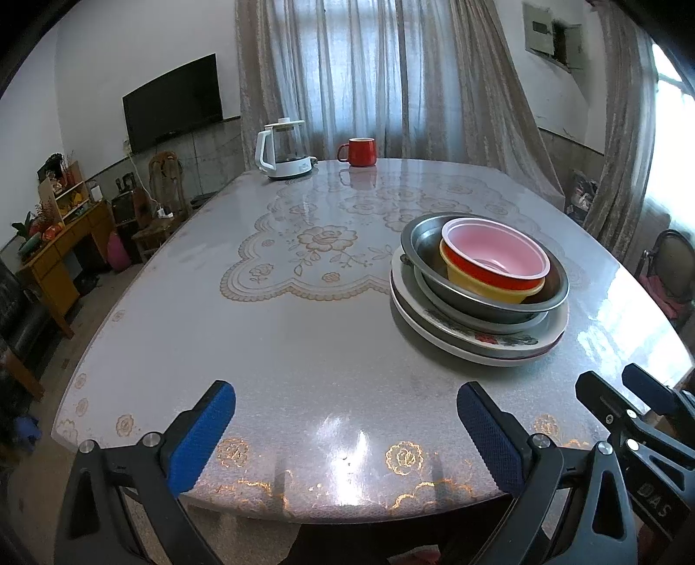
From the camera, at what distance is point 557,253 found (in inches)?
14.09

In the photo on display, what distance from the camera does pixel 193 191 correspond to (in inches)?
75.82

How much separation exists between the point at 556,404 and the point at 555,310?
0.093 metres

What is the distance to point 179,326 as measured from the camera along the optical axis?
0.270 metres

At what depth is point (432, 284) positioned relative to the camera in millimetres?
211

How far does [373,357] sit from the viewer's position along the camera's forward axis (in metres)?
0.230

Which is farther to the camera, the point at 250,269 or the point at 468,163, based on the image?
the point at 468,163

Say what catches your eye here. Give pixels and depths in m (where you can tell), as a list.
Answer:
- white electric kettle (282, 150)
- red mug (359, 152): 0.720 m
- wooden cabinet (57, 243)

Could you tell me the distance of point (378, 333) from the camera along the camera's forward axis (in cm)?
25.0

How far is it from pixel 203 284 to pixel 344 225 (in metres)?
0.242

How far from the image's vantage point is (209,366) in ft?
0.746

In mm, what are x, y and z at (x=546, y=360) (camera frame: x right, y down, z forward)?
(202, 58, 207)

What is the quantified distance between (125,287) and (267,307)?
240.3 centimetres

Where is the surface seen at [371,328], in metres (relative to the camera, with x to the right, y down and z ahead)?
(0.025, 0.025, 0.256)

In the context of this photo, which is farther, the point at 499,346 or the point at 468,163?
the point at 468,163

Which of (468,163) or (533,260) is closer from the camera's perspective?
(533,260)

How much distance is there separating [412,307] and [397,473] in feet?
0.436

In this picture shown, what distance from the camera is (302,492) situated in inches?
5.71
